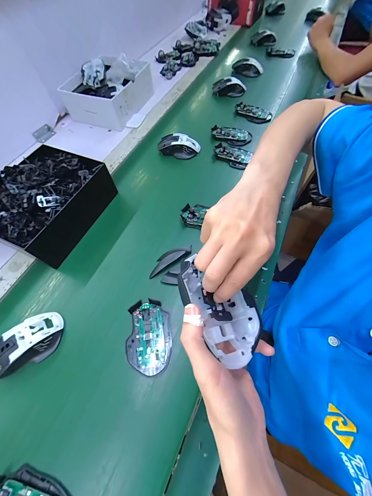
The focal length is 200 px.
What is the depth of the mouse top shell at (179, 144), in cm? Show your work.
Edges: (159, 141), (199, 152)
Physical span ≈ 11.6 cm
Span in pixels = sqrt((199 - 159)^2 + (152 - 141)^2) = 41 px
Distance = focal length * physical span / span in pixels = 200 * 11.6 / 41 = 56.6 cm
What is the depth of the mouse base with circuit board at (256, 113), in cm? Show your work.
Edges: (235, 106), (271, 120)
Physical span ≈ 12.0 cm
Span in pixels = sqrt((271 - 235)^2 + (120 - 106)^2) = 39 px
Distance = focal length * physical span / span in pixels = 200 * 12.0 / 39 = 61.5 cm
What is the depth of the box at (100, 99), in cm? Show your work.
Edges: (57, 90), (153, 90)
Physical span ≈ 31.3 cm
Span in pixels = 153 - 57 = 96 px
Distance = focal length * physical span / span in pixels = 200 * 31.3 / 96 = 65.2 cm
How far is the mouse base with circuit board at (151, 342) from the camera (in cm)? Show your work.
Edges: (148, 298), (148, 376)
Physical span ≈ 13.1 cm
Span in pixels = 376 - 298 = 78 px
Distance = focal length * physical span / span in pixels = 200 * 13.1 / 78 = 33.6 cm
